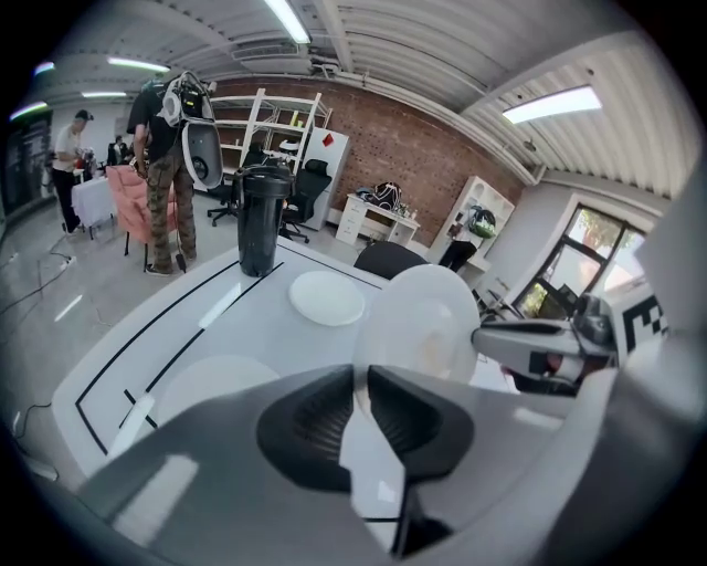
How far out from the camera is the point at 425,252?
10.232 feet

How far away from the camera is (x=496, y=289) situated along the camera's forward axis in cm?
243.3

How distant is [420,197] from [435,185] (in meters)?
0.35

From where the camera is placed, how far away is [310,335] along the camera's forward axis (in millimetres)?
249

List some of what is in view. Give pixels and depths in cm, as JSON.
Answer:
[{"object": "plate", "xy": [431, 321], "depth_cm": 13.6}]

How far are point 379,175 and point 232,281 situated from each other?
2.94 meters

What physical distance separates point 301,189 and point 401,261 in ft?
5.80

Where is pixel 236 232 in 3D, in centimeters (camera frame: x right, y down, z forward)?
(-151.5, -62.4, 177.7)

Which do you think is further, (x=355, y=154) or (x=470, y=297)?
(x=355, y=154)

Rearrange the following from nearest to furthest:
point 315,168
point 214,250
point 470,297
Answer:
point 470,297
point 214,250
point 315,168

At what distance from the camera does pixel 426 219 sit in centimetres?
281.3

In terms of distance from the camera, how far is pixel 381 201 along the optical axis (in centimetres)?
228.1

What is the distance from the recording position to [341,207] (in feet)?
9.37

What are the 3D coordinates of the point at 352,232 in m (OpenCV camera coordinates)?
(-0.077, -0.791, 2.581)

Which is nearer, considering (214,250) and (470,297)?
(470,297)

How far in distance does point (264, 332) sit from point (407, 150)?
3.16 m

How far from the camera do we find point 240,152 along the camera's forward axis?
7.030ft

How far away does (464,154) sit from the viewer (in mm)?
2119
